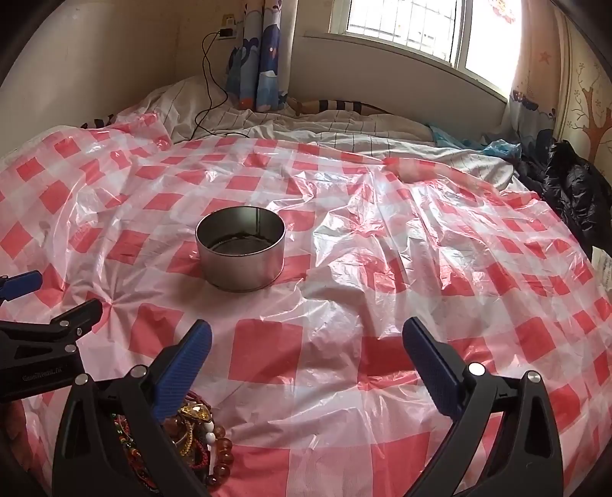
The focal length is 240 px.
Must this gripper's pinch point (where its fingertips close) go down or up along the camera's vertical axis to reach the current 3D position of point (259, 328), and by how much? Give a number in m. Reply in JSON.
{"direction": "down", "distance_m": 0.023}

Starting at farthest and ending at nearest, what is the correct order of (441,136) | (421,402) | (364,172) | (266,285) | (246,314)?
(441,136) > (364,172) > (266,285) > (246,314) > (421,402)

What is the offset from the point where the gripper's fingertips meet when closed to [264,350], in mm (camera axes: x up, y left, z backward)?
(-39, 36, -48)

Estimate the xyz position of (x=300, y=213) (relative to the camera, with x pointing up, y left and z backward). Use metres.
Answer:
(0.066, 0.010, -0.357)

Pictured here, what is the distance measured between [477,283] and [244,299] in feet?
0.969

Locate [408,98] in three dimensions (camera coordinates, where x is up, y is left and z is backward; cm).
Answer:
(72.7, -46.2, -82.6)

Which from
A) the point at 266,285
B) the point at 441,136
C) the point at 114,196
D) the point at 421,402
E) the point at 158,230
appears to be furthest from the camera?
the point at 441,136

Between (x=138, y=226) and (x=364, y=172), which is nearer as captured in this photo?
(x=138, y=226)

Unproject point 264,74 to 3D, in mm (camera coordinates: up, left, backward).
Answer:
(661, 156, -653)

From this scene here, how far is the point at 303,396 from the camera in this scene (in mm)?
158

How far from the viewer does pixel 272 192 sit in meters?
0.399

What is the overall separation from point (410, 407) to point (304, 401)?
0.084 m

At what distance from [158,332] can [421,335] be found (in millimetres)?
211

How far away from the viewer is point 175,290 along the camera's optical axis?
22.1 centimetres

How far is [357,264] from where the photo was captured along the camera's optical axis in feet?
0.852

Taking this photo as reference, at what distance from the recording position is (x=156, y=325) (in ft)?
0.601

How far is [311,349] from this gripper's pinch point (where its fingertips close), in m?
0.067

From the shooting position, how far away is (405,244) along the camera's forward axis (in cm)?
29.3

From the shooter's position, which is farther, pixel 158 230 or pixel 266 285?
pixel 158 230

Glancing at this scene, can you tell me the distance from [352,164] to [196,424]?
0.569 metres

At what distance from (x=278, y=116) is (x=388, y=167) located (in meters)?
0.469

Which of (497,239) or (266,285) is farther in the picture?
(497,239)

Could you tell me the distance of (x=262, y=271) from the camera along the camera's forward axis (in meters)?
0.231

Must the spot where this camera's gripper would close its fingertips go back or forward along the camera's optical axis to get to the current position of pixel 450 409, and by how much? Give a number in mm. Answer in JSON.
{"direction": "back", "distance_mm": 72}

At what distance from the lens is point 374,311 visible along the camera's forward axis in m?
0.215

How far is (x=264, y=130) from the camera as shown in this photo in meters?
0.662

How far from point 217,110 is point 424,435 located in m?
0.946
